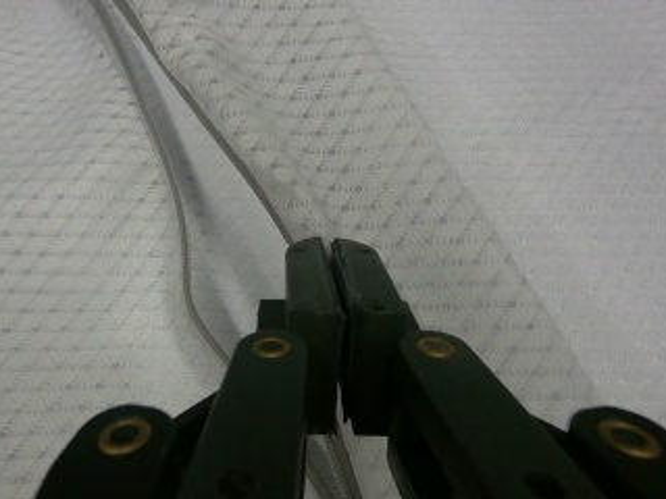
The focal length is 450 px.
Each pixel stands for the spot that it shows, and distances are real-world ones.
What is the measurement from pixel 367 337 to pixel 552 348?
89 mm

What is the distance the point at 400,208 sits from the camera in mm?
150

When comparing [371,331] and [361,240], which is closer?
[371,331]

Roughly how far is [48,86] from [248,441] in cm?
16.5

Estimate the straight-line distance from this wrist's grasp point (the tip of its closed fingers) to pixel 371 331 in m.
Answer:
0.04

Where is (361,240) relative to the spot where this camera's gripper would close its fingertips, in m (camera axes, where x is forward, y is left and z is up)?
(0.033, -0.011, 0.009)

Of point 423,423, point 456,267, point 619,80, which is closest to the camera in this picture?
point 423,423

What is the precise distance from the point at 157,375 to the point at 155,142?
0.257ft

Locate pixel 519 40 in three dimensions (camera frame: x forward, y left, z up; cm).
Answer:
(19.0, -7.5, 8.5)

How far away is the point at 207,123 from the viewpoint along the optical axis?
0.495 ft

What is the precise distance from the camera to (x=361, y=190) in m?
0.15

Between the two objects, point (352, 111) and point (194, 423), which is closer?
point (194, 423)

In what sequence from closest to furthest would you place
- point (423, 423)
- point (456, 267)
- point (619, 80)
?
point (423, 423) < point (456, 267) < point (619, 80)

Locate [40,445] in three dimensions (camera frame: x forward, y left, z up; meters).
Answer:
(0.104, 0.072, -0.048)

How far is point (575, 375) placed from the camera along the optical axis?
140mm

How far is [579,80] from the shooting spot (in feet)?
0.61

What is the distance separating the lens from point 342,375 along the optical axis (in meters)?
0.08

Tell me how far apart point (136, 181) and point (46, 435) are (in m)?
0.08

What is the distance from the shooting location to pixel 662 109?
0.19 m

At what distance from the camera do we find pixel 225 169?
0.15m

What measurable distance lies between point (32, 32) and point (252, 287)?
0.463ft

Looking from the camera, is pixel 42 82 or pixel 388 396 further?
pixel 42 82

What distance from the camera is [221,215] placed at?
14.2 cm

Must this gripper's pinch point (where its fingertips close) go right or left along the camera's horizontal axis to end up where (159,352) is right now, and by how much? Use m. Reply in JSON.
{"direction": "left", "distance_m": 0.046}

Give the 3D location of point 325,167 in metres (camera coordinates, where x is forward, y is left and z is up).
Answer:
(0.156, 0.003, 0.028)

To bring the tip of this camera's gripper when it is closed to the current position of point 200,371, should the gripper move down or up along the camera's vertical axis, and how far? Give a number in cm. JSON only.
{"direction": "down", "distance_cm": 2.7}

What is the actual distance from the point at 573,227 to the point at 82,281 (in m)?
0.17
